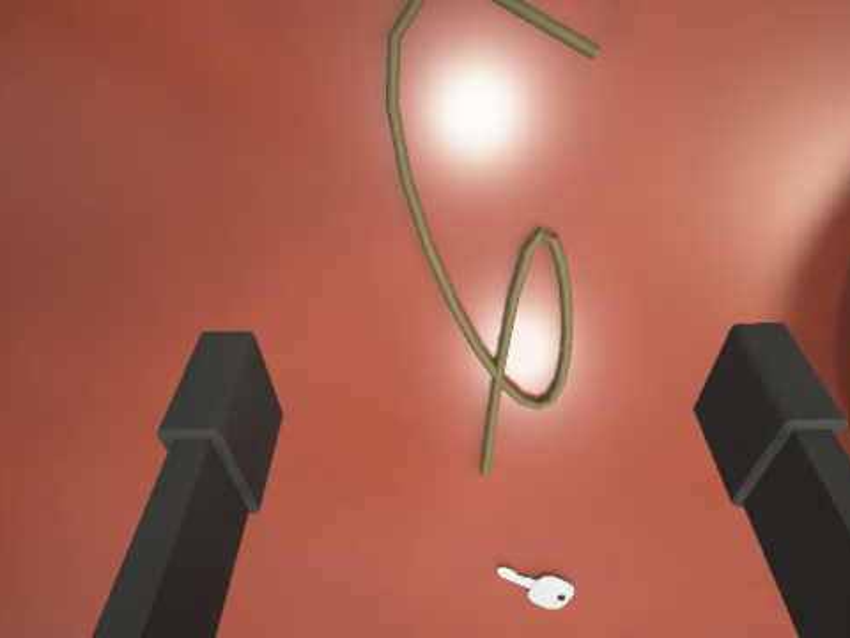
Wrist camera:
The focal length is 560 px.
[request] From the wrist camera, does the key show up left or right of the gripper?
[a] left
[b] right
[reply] b
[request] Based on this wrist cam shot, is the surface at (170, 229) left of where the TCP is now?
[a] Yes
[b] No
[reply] a
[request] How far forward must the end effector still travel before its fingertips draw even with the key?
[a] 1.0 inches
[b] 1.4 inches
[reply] b
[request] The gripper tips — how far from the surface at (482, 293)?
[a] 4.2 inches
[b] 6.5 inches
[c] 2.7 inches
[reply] a
